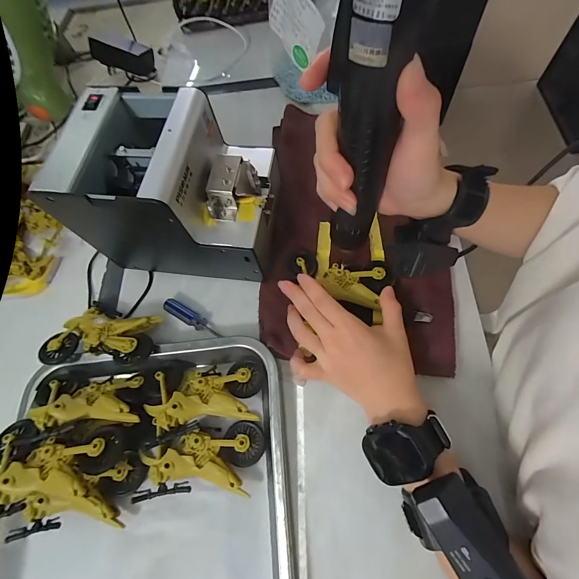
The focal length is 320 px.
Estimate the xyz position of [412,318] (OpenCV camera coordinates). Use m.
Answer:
(0.124, 0.029, 0.320)

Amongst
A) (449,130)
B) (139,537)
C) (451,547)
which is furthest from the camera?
(449,130)

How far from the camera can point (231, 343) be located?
0.327 metres

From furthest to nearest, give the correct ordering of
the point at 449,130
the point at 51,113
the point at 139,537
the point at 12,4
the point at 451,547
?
the point at 449,130
the point at 51,113
the point at 12,4
the point at 139,537
the point at 451,547

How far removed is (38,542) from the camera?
0.275 meters

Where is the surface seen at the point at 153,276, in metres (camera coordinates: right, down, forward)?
(-0.162, -0.015, 0.379)

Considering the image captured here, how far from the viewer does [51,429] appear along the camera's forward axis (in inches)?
11.11

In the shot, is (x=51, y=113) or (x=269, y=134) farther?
(x=51, y=113)

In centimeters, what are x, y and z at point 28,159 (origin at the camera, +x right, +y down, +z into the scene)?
(-37.6, -18.7, 45.7)

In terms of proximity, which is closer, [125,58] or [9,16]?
[9,16]

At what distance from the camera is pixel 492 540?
188 mm

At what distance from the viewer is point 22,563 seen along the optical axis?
27.1cm

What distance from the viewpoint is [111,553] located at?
271 mm

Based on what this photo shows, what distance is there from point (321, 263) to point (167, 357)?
192 mm

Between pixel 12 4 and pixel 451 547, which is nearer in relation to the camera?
pixel 451 547

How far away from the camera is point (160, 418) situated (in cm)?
28.7

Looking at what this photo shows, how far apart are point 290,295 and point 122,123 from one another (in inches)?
9.38

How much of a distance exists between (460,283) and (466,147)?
1627mm

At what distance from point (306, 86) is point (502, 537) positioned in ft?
0.961

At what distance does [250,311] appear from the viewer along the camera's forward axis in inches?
13.93

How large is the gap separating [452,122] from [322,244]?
5.177 ft

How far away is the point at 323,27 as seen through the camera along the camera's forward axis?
0.364 metres

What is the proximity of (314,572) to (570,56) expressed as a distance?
177.7 cm
